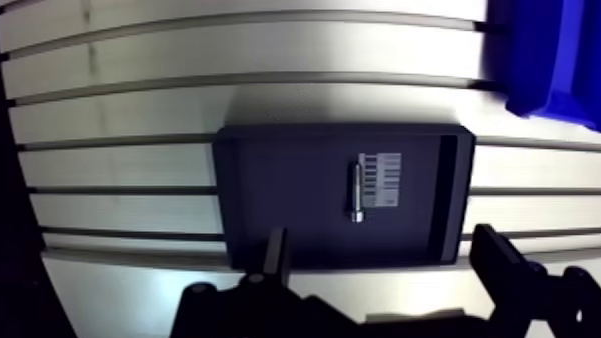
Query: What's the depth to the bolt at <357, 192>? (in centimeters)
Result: Depth: 32.2 cm.
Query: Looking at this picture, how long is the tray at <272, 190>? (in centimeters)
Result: Best guess, 20.9 cm.
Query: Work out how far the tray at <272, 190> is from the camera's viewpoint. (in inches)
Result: Roughly 13.1 in from the viewpoint.
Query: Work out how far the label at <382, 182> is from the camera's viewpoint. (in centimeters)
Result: The depth is 32.8 cm.
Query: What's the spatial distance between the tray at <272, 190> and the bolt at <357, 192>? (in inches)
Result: It's about 2.9 in.
